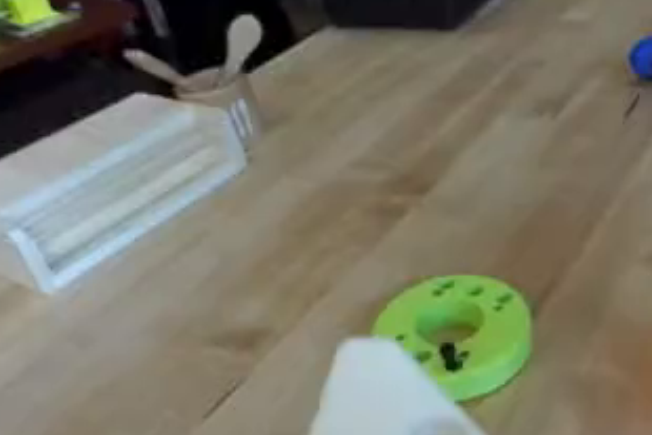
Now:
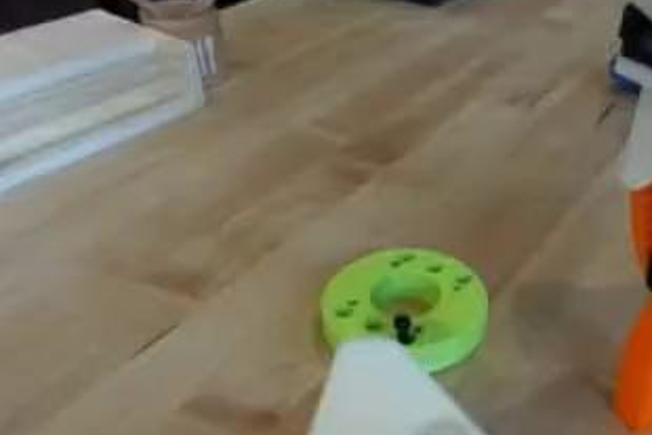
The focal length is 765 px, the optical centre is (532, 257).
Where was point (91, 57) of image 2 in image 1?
[136, 140]
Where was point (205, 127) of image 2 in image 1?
[249, 187]
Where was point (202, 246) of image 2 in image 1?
[258, 303]
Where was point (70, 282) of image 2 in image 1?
[142, 355]
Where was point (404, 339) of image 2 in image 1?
[451, 366]
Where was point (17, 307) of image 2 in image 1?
[98, 386]
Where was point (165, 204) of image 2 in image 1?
[220, 268]
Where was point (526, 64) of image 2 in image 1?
[548, 71]
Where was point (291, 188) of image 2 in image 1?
[334, 233]
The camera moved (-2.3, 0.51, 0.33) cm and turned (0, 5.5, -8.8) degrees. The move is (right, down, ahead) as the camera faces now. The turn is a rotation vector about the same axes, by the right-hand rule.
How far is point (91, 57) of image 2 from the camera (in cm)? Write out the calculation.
Match in image 1: (136, 140)
Lens distortion: small
Without the rotation = (136, 140) rotated by (0, -5.5, 8.8) degrees = (62, 65)
Shift in x = 62 - 91 = -29 px
Pixels from centre = 62 - 532 = -470 px
Depth = (focal length * move right - pixels from centre * move ahead) / shift = (765 * (-2.3) - (-470) * 0.33) / (-29) = (-1759.5 - (-155.1)) / (-29) = -1604.4 / (-29) = 55.3 cm
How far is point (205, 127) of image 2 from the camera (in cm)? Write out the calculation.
Match in image 1: (249, 187)
Lens distortion: small
Without the rotation = (249, 187) rotated by (0, -5.5, 8.8) degrees = (177, 134)
Shift in x = 177 - 205 = -28 px
Pixels from centre = 177 - 532 = -355 px
Depth = (focal length * move right - pixels from centre * move ahead) / shift = (765 * (-2.3) - (-355) * 0.33) / (-28) = (-1759.5 - (-117.15)) / (-28) = -1642.35 / (-28) = 58.7 cm
